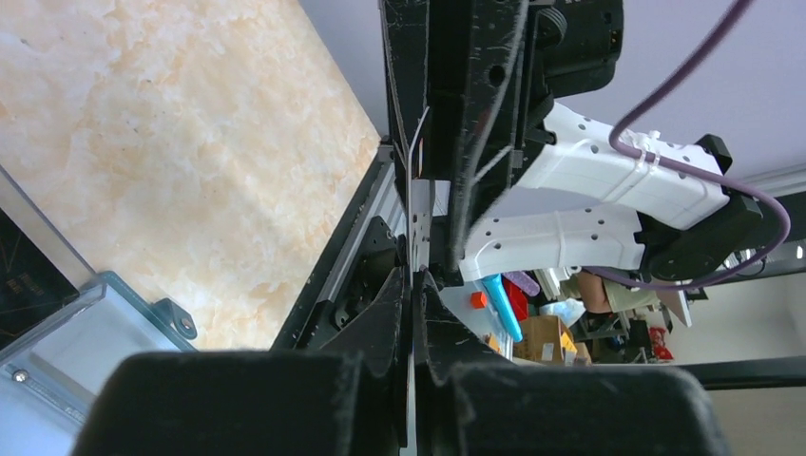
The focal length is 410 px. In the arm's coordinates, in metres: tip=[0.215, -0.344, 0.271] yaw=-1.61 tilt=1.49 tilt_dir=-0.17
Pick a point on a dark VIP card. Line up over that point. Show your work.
Dark VIP card: at (37, 292)
Going straight down, the gripper lands at: (96, 363)
Gap right in the image ≈ -0.051 m
Gap up in the image ≈ 0.026 m
Image right, in the arm's axes = (cos(yaw), sin(yaw)) = (cos(-1.61), sin(-1.61)) = (-0.039, -0.999)
Image up, in the arm's axes = (-sin(yaw), cos(yaw)) = (0.999, -0.039)
Move = gap right × image right + gap up × image up = -0.051 × (-0.039, -0.999) + 0.026 × (0.999, -0.039) = (0.028, 0.050) m
New position = tip + move = (0.215, -0.344) + (0.028, 0.050) = (0.243, -0.294) m
Length of the move = √(0.028² + 0.050²) = 0.057 m
Already lined up (within 0.02 m)? 0.057 ≥ 0.02, so no
